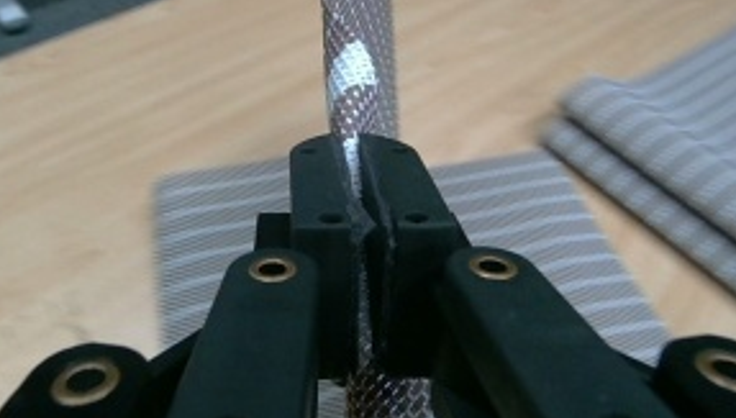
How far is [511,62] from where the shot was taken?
1.356 ft

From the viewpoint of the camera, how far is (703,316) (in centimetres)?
28.9

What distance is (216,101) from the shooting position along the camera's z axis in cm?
36.0

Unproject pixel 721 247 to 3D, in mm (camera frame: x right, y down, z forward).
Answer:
(179, 20, 300)

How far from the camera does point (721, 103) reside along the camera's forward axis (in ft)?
1.294

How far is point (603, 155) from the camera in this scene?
0.333 metres

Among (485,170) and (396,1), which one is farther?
(396,1)

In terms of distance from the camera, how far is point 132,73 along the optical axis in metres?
0.372

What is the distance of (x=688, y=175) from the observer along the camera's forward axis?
310mm

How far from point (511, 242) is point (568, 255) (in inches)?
1.16

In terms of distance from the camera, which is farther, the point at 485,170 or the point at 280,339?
the point at 485,170

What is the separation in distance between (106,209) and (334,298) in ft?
0.820

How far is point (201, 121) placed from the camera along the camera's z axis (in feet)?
1.133

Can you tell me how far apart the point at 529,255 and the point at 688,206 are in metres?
0.090

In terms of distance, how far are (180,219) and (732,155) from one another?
0.333 m

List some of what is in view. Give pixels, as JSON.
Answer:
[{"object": "mat", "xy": [360, 39]}]

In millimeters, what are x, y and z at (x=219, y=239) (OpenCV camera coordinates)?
(-79, 16, 289)

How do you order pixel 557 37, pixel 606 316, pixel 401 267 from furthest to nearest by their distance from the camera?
pixel 557 37
pixel 606 316
pixel 401 267
